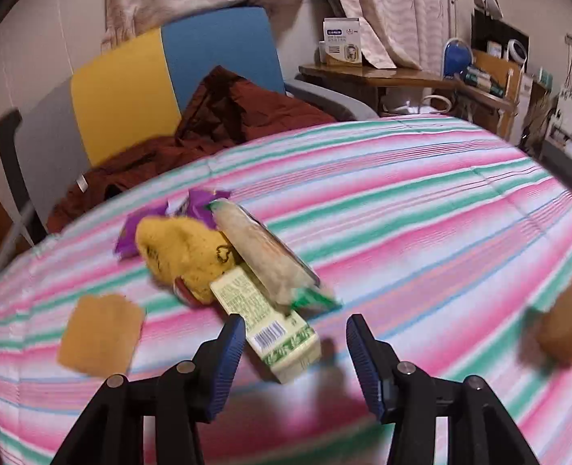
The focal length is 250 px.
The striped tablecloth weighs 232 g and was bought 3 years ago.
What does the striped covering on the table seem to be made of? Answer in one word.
Fabric
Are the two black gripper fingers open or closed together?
The gripper fingers are open, with a gap between them.
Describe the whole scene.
A black two-fingered gripper reaches over a table covered with pink, green, blue and white stripes. A small pile of wrapped items and a yellow object sits in front of it, with brown objects to either side. Behind the table are a yellow, blue and grey chair back with dark brown cloth, and a cluttered wooden table.
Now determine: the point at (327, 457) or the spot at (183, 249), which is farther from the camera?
the spot at (183, 249)
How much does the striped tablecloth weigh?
232 g
